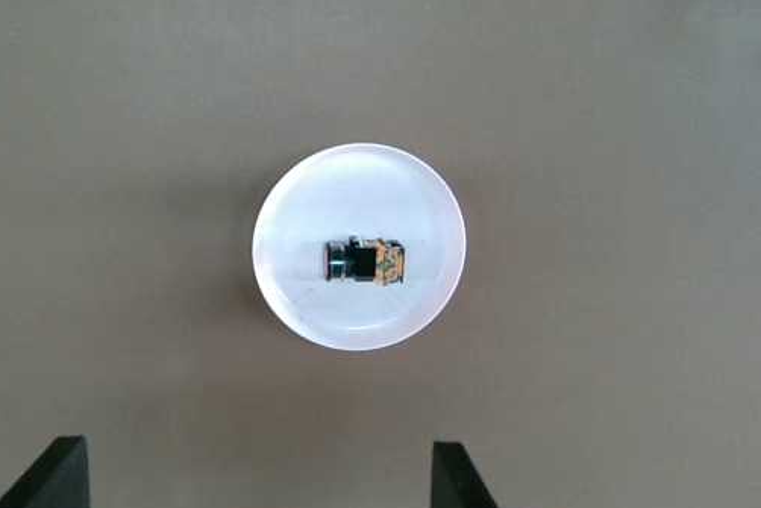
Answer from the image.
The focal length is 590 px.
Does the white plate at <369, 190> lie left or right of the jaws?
right
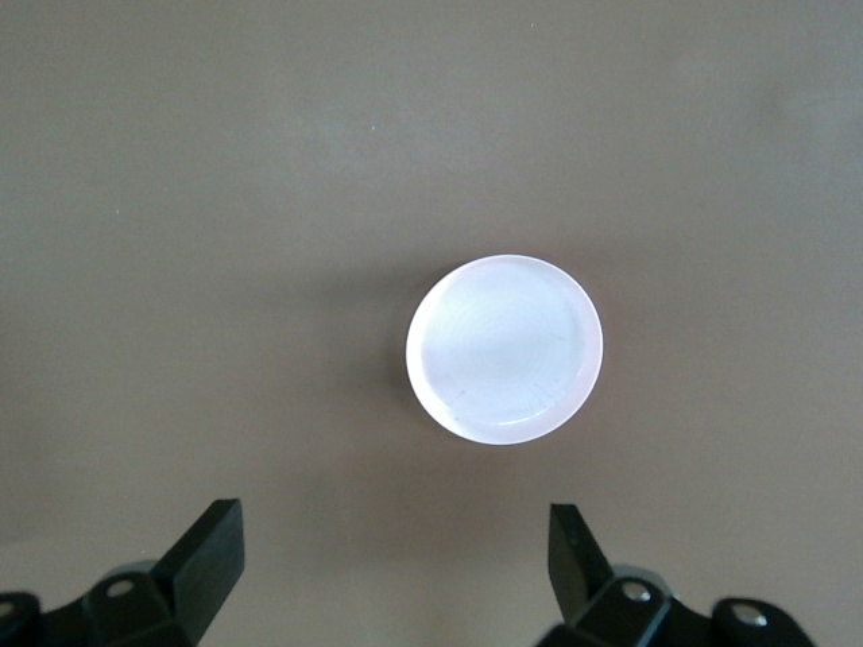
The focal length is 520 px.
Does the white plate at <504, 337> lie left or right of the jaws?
right
